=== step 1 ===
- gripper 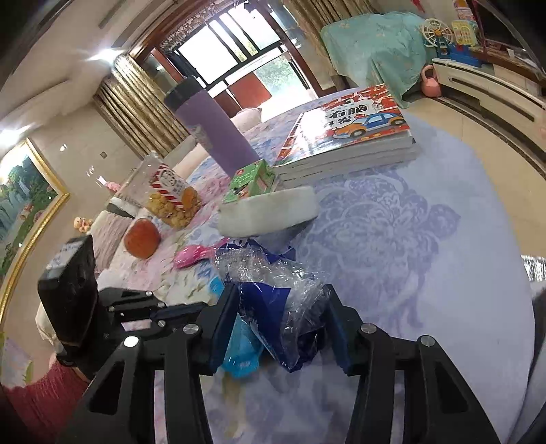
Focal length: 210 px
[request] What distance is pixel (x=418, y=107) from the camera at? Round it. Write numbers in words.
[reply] One hundred two centimetres.
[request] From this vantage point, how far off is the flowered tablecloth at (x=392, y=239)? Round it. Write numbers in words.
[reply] Thirteen centimetres.
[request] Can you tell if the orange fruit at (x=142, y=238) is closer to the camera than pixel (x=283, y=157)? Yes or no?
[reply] No.
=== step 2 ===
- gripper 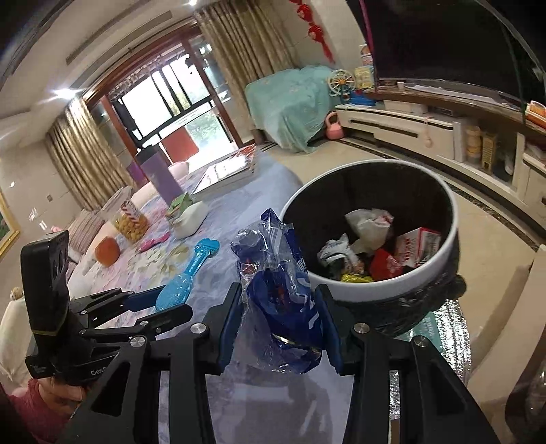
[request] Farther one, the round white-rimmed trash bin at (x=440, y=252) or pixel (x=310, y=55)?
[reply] Pixel (x=310, y=55).
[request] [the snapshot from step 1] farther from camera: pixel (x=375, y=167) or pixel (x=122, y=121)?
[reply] Pixel (x=122, y=121).
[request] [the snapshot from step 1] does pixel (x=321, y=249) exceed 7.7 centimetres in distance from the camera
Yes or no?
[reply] Yes.
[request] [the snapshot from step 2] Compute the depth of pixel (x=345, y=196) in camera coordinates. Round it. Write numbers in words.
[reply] Thirty centimetres.
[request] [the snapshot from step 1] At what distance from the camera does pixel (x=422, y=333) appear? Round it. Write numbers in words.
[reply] Nine centimetres.
